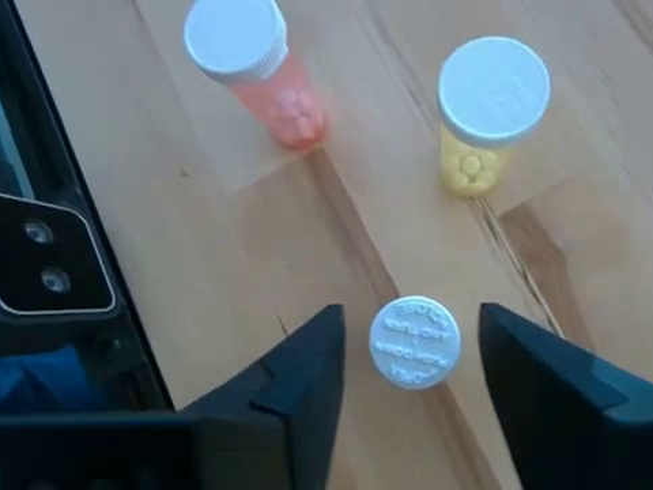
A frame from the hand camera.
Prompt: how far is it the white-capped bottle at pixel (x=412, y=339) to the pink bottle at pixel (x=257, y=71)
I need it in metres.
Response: 0.080 m.

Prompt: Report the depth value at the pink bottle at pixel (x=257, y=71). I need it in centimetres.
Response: 11.9 cm.

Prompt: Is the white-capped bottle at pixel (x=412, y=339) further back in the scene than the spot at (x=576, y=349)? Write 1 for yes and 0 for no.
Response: 1

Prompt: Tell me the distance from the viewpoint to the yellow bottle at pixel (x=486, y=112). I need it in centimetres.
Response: 9.9 cm.

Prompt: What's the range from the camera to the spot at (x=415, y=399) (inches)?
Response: 5.9 in.

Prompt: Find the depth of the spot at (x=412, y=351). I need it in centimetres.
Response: 10.6 cm.

